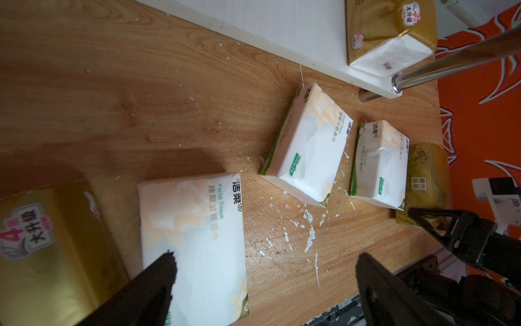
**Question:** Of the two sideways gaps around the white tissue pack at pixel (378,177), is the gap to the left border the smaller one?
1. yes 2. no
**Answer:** 2

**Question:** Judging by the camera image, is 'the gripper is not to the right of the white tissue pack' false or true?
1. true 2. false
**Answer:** 1

